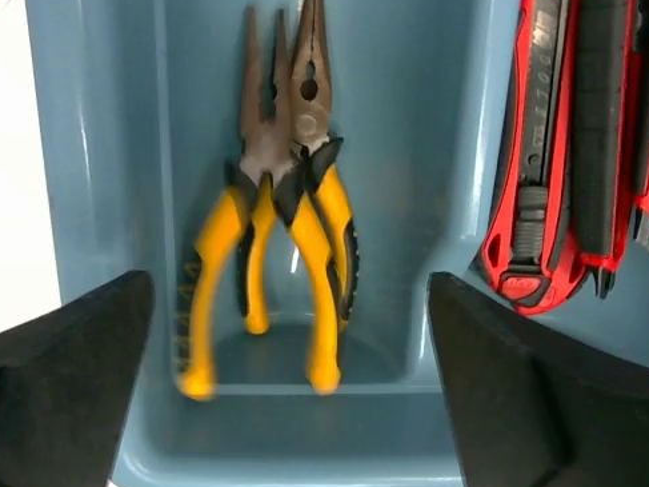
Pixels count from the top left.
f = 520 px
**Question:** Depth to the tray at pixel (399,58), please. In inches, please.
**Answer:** It's about 8.7 in away.

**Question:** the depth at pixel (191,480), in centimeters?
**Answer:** Pixel (191,480) sits about 19.7 cm away.

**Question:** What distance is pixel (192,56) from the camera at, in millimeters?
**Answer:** I'd say 198 mm.

